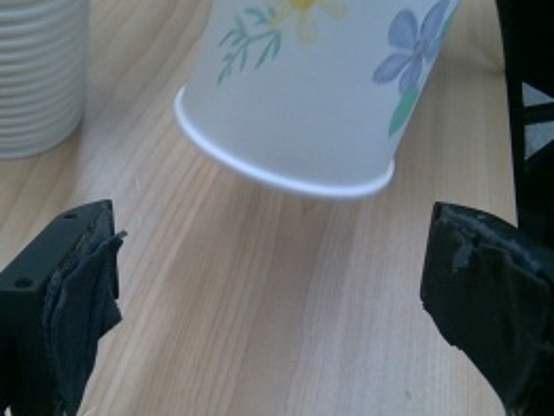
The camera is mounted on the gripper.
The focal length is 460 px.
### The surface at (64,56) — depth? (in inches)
6.5 inches

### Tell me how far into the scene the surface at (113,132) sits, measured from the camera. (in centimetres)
21.5 centimetres

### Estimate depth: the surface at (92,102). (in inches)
8.6 inches

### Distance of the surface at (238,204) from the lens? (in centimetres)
21.9 centimetres

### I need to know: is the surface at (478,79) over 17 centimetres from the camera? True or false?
true

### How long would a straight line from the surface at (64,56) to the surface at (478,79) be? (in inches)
11.9 inches

